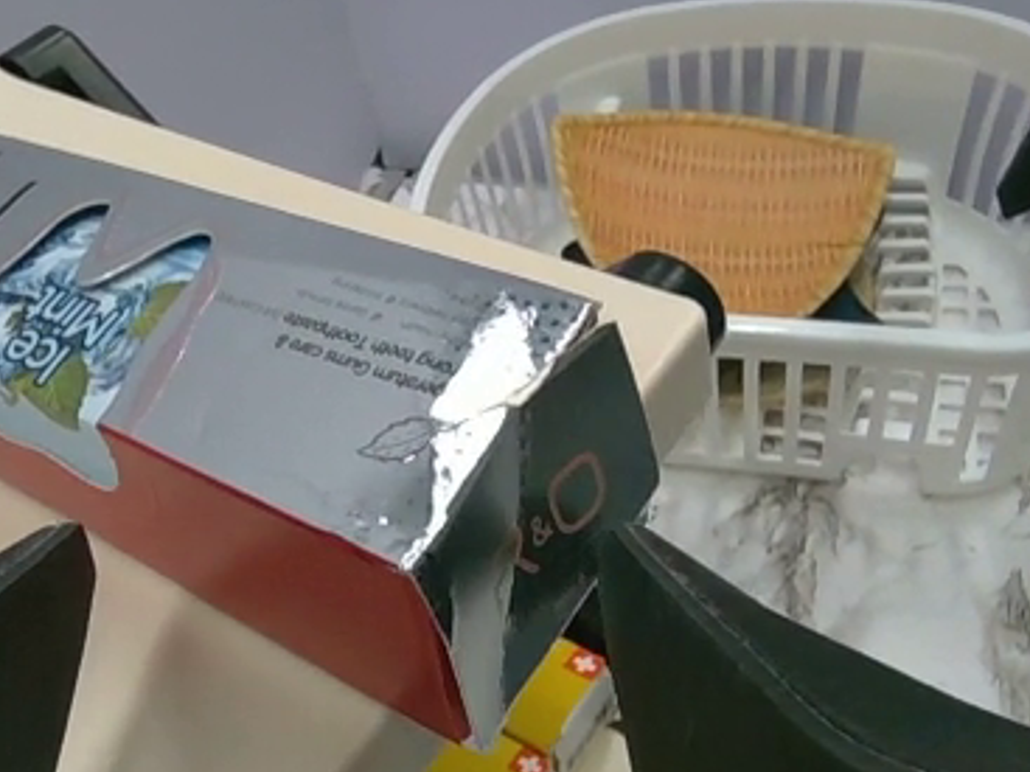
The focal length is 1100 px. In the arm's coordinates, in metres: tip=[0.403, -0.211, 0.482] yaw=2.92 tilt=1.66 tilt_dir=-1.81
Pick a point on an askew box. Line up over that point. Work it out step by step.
Askew box: at (374, 439)
Where the gripper would land: (330, 547)
Offset right in the image ~ 0.010 m
Offset up in the image ~ 0.001 m
Image right, in the arm's axes = (cos(yaw), sin(yaw)) = (cos(2.92), sin(2.92)) = (-0.976, 0.220)
Image up, in the arm's axes = (-sin(yaw), cos(yaw)) = (-0.220, -0.976)
Move = offset right * image right + offset up * image up = 0.010 * (-0.976, 0.220) + 0.001 * (-0.220, -0.976) = (-0.010, 0.001) m
Target = tip + move = (0.403, -0.211) + (-0.010, 0.001) = (0.393, -0.210) m
Length of the move = sqrt((-0.010)**2 + 0.001**2) = 0.010 m
Lined up before moving (within 0.02 m)? 0.010 < 0.02, so yes
